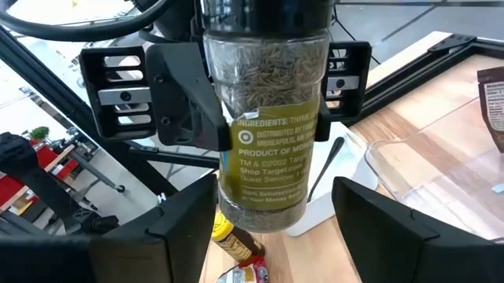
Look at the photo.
### Splitting the image with a vertical line between the brown packet seen at (491, 75) and the yellow-green label seen at (264, 165), is the brown packet seen at (491, 75) in the left or right part?
right

### Always grabbing the leftmost remaining item in view, which of the brown packet seen at (491, 75) or the yellow-green label seen at (264, 165) gets picked second?
the brown packet

### In a depth image where larger numbers mean farther from the camera, which would have the larger value, the yellow-green label seen at (264, 165) or the brown packet seen at (491, 75)?
the brown packet

### First claim: the yellow-green label seen at (264, 165) is not nearer the camera than the brown packet seen at (491, 75). Second claim: the brown packet seen at (491, 75) is not nearer the camera than the yellow-green label seen at (264, 165). Which is accurate, the first claim or the second claim?
the second claim

